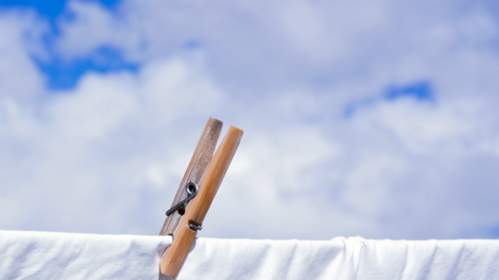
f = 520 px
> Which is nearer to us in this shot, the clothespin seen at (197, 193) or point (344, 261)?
clothespin seen at (197, 193)
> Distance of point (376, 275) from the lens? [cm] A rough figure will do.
27
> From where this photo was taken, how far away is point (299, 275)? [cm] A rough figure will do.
26
